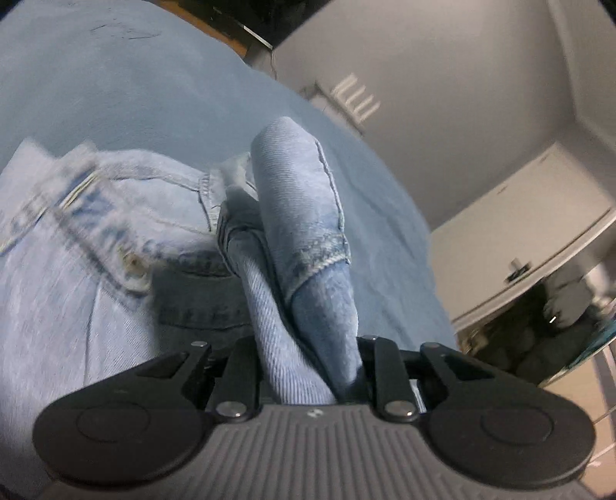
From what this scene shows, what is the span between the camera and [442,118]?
1960mm

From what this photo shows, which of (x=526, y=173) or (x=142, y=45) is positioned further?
(x=526, y=173)

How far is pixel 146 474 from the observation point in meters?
0.03

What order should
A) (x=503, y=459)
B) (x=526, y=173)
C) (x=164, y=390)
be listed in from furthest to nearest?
(x=526, y=173) → (x=164, y=390) → (x=503, y=459)

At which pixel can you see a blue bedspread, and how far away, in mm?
(154, 85), 336 mm

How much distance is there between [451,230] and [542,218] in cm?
100.8

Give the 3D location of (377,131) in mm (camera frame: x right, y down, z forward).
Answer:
(468, -958, 1997)

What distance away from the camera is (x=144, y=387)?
6.2cm

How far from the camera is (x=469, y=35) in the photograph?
1.41 metres

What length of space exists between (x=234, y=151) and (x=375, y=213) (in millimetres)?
483

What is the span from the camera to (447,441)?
4.6 cm

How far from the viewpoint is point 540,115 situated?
1935mm

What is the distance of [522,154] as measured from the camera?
229.6 centimetres

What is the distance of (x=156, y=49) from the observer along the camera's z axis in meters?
0.38

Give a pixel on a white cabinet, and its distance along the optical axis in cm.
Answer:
(520, 239), 216.0 cm

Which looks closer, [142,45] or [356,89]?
[142,45]

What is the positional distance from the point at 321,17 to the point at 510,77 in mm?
1657

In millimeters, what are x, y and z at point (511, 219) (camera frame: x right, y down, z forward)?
(1905, -384, 2307)

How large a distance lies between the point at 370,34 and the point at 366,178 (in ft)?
4.45
